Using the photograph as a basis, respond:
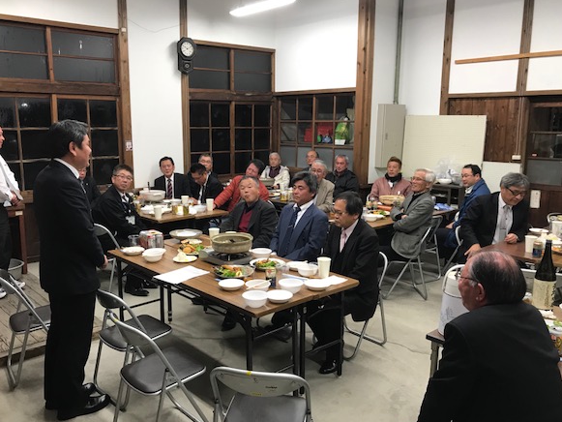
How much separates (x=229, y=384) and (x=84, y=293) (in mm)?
1151

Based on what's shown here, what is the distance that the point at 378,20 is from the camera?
23.5 feet

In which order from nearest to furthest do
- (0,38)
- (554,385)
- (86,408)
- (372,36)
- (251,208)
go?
(554,385), (86,408), (251,208), (0,38), (372,36)

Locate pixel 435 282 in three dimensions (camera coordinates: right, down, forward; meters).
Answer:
(1.73, 0.80, 5.46)

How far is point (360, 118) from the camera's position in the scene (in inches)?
286

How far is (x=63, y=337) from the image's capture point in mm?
2745

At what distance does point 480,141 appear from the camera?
264 inches

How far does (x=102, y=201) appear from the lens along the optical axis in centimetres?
484

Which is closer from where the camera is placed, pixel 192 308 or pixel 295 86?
pixel 192 308

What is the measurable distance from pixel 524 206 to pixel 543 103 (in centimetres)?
272

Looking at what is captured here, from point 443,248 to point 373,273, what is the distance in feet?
8.79

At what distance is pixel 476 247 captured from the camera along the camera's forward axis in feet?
13.9

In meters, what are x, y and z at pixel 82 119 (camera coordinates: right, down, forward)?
(-2.62, -1.21, 6.35)

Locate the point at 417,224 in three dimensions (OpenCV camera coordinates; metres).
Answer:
(1.35, 0.13, 4.82)

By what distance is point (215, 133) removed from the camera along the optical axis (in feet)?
25.9

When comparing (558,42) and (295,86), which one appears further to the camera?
(295,86)

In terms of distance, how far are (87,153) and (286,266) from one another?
1.47 m

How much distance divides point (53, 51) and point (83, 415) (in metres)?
4.74

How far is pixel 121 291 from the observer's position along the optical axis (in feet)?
13.1

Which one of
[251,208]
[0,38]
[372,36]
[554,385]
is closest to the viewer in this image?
[554,385]

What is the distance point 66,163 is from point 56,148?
9cm

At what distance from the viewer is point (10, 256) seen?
187 inches

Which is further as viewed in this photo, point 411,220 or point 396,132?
point 396,132
